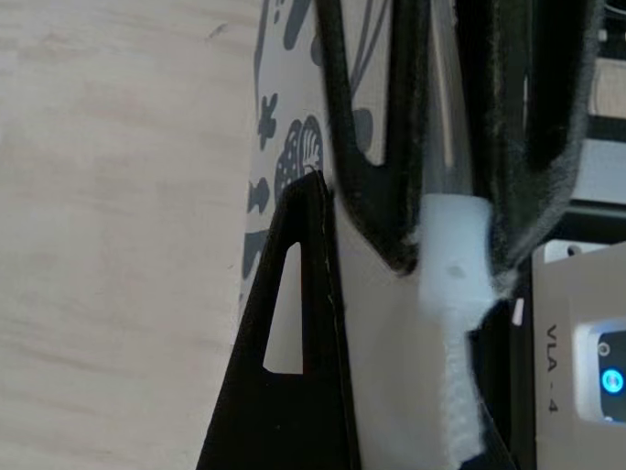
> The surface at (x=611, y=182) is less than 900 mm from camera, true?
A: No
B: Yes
B
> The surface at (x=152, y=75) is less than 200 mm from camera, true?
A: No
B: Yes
A
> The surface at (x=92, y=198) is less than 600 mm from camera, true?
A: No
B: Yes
B
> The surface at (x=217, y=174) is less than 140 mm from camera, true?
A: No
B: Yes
A
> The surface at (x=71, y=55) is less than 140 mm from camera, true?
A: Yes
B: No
B
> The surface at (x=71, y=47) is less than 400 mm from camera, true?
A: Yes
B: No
A
